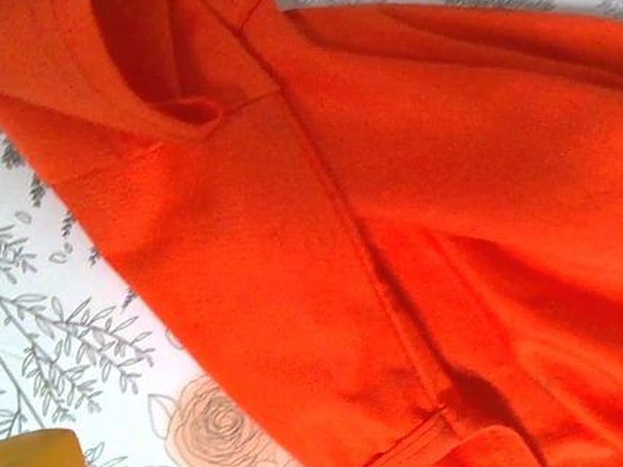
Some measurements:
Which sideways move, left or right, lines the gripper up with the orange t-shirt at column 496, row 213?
right

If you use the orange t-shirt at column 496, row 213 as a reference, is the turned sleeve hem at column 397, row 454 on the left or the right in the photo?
left

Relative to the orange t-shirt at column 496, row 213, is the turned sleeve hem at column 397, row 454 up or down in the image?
down

